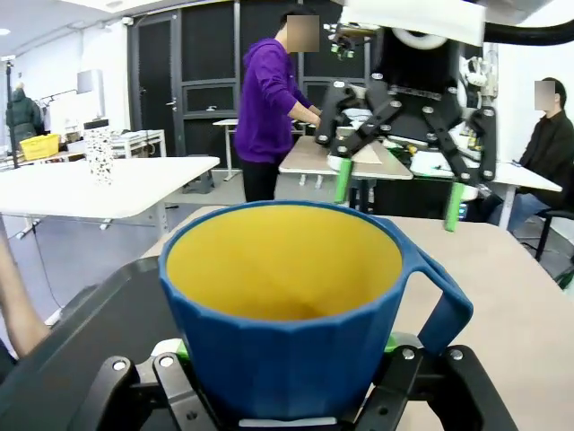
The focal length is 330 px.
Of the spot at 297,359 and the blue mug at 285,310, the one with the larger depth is the blue mug at 285,310.
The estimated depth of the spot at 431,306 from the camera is 32.5 centimeters.
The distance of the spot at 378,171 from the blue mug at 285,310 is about 134.1 centimeters.
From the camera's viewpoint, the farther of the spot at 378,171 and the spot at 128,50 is the spot at 128,50.
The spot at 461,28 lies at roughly 13.2 centimeters from the camera.
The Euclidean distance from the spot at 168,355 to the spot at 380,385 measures 6.9 centimeters.
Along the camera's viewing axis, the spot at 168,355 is 9.8 centimeters out.
